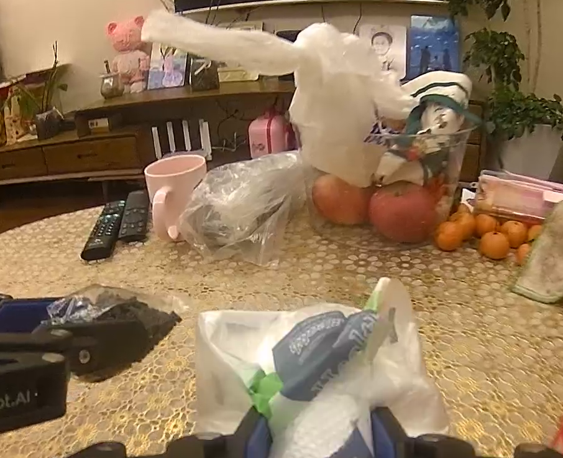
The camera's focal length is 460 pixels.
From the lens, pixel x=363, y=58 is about 49.3 cm away.
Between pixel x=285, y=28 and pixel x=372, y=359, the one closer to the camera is pixel x=372, y=359.
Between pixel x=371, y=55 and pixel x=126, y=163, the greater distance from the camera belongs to pixel x=126, y=163.
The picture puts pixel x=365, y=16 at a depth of 179.4 cm.
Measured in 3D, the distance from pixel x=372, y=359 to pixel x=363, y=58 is 44.1 cm.
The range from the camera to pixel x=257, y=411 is 11.7 cm.
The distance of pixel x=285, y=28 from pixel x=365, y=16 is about 34.6 cm.
